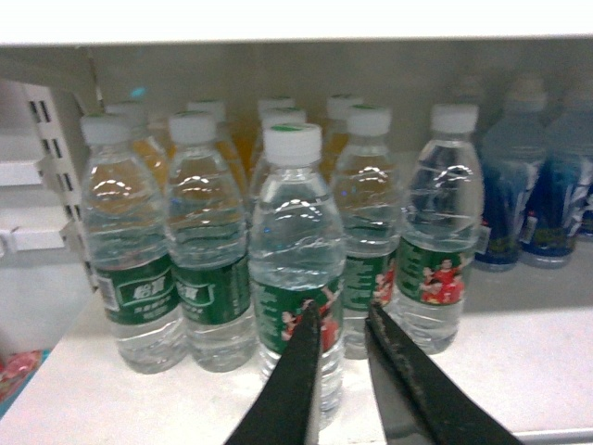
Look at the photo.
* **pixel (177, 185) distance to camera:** 266 millimetres
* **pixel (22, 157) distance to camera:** 490 millimetres
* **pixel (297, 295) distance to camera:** 220 millimetres
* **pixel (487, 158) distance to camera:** 431 millimetres
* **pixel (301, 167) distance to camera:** 206 millimetres
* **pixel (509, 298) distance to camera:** 428 millimetres
